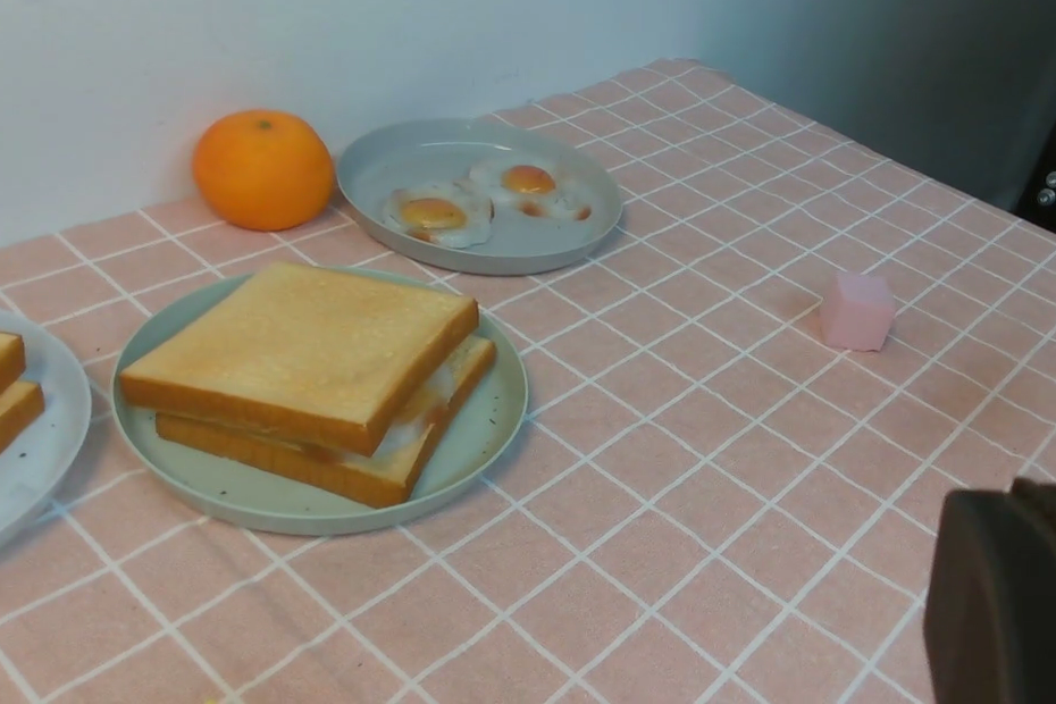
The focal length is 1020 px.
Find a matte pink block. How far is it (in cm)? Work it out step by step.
Location: (857, 308)
Edges: (852, 350), (862, 275)
Size in the image = √((862 − 852)² + (350 − 275)²) = 76 px
Physical size ≈ 5.2 cm
Depth = focal length × physical size / size in the image = 1020 × 5.2 / 76 = 69.8 cm
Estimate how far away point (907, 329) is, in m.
0.72
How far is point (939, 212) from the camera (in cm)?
91.1
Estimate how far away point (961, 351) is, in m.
0.71
